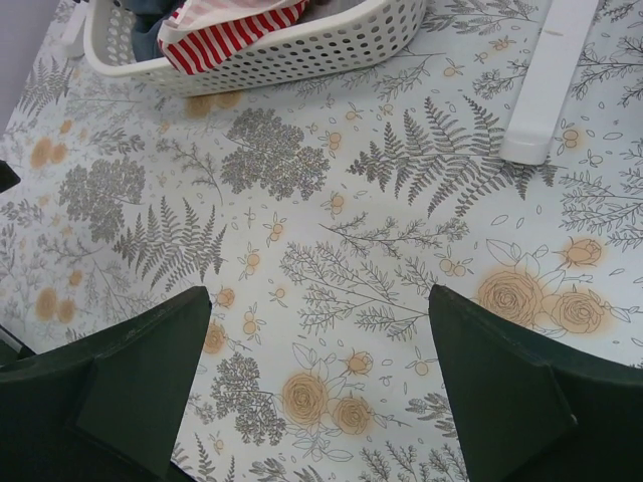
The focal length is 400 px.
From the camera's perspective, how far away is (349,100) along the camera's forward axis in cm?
35.4

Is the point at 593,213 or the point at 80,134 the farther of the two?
the point at 80,134

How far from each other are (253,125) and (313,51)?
106mm

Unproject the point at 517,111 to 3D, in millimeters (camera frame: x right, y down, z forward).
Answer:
(137, -93, 273)

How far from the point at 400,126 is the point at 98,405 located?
30.4cm

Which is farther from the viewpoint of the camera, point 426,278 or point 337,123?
point 337,123

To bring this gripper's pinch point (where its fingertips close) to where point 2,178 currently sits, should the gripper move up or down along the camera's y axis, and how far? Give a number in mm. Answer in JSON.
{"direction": "up", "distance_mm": 52}

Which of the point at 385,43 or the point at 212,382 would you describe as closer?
the point at 385,43

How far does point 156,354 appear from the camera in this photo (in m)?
0.103

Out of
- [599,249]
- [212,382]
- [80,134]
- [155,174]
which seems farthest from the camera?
[80,134]

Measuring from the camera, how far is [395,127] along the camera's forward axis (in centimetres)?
33.1

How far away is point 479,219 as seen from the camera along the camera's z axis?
28.8cm

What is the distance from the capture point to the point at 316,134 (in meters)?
0.361

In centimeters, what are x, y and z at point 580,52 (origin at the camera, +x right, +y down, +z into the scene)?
(17.6, -13.1, 26.5)

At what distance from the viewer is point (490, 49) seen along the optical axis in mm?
311

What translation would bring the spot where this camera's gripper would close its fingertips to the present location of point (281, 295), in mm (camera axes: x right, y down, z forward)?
(-33, 24, 192)

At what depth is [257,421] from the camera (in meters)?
0.327

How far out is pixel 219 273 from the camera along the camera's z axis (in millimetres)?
374

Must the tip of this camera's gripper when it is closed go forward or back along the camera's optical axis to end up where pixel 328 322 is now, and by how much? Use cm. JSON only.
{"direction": "forward", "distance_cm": 17.0}

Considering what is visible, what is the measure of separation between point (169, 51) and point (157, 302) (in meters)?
0.237

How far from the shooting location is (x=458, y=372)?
119 mm

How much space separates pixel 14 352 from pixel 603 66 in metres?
0.658

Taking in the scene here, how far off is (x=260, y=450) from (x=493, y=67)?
0.359 metres

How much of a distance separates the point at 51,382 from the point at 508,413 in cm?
9.0

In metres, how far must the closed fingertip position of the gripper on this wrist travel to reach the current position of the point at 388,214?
0.182

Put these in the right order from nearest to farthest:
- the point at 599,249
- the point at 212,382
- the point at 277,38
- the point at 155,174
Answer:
the point at 599,249 < the point at 277,38 < the point at 212,382 < the point at 155,174

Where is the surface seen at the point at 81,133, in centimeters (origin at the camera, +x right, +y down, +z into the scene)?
(-31.5, -14.8, 51.3)
